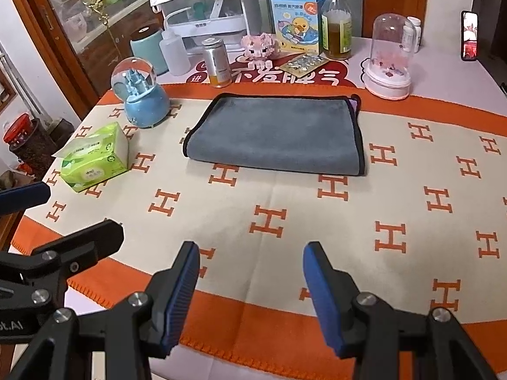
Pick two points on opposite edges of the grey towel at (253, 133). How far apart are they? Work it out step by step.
Real size ≈ 30.6 cm
Endpoints: (189, 132), (361, 135)
Size in pixels = sqrt((361 - 189)^2 + (135 - 132)^2) = 172 px
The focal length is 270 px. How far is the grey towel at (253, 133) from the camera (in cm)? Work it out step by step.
Distance from the camera = focal length * real size / size in pixels = 270 * 30.6 / 172 = 48.0 cm
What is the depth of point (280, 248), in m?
0.35
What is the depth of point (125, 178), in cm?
47.4
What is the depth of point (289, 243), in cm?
35.1
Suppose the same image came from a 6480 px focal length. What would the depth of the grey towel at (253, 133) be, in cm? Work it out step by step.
Distance from the camera = focal length * real size / size in pixels = 6480 * 30.6 / 172 = 1152.8 cm
